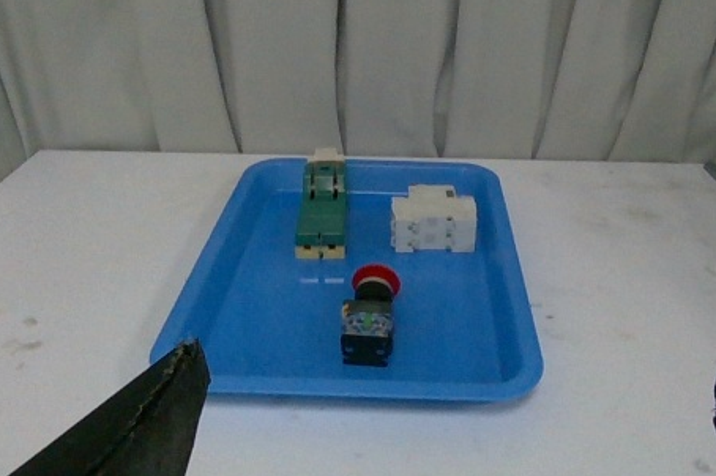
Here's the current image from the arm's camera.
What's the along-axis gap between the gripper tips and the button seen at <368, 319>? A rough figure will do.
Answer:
28 centimeters.
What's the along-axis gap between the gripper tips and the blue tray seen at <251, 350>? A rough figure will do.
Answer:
28 centimeters.
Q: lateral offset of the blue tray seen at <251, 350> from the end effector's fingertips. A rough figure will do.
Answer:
Left by 12 centimeters.
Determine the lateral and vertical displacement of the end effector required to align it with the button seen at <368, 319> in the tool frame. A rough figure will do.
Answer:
Left by 3 centimeters / down by 23 centimeters.
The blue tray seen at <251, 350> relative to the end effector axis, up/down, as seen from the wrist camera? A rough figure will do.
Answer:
Down by 26 centimeters.
